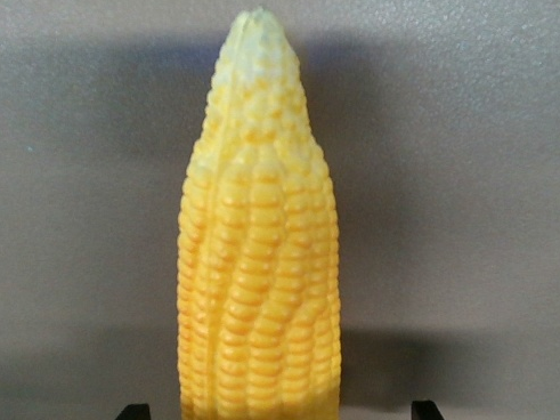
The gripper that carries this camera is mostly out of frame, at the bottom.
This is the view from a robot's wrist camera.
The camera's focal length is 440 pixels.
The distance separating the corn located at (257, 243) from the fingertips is 0.09 metres.
